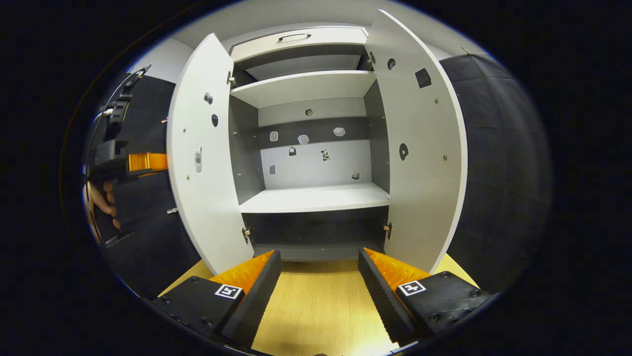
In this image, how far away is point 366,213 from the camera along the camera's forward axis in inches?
22.57

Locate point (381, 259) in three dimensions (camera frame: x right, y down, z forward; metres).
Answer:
(0.056, 0.068, 0.106)

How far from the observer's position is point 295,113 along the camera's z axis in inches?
18.97

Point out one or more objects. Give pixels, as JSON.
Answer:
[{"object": "wooden floor", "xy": [316, 306]}]

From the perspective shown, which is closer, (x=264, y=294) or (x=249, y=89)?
(x=264, y=294)

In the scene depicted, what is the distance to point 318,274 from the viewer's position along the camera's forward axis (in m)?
0.44

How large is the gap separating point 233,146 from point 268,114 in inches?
9.25

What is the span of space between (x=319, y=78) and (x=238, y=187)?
0.41 metres

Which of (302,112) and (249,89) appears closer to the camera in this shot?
(249,89)

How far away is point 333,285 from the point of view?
1.240ft

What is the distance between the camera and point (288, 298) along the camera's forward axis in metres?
0.32

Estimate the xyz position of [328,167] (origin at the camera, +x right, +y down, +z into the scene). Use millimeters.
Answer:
(45, -92, 551)

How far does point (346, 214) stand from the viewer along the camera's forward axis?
1.890ft

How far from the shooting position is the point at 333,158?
0.54 meters

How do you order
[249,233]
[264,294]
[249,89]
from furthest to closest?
1. [249,233]
2. [249,89]
3. [264,294]

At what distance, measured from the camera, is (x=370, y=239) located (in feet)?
1.45

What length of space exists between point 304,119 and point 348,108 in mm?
169

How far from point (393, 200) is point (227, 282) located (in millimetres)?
369
